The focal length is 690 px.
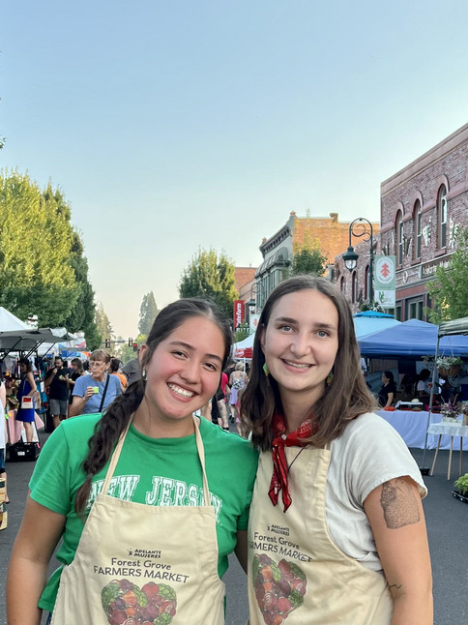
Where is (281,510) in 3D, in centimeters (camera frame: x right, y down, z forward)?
(11, 47, 160)

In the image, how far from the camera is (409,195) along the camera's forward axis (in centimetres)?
2700

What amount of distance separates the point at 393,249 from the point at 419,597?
28153mm

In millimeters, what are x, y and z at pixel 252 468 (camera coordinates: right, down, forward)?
(48, 398, 1733)

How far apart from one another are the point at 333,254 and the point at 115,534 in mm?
54614

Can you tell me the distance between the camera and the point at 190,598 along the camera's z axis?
5.09ft

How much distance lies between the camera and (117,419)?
1.73 meters

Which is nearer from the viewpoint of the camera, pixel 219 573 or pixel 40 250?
pixel 219 573

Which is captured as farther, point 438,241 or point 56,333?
point 438,241

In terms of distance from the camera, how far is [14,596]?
5.46 ft

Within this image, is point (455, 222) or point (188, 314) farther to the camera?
point (455, 222)

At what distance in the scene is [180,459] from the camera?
5.51 feet

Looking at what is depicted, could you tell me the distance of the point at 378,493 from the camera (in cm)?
152

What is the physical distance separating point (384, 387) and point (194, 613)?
1693 cm

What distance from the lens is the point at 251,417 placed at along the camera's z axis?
1.80 metres

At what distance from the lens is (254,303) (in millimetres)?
58112

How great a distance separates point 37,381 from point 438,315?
13.2m

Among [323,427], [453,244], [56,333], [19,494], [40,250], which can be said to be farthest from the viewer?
[40,250]

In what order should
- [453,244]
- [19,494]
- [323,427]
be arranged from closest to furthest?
[323,427]
[19,494]
[453,244]

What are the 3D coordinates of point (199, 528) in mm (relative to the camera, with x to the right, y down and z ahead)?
(-80, 506, 1585)

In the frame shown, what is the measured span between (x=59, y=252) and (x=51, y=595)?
1522 inches

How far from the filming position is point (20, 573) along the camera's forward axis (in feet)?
5.52

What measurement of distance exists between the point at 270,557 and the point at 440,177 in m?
24.5
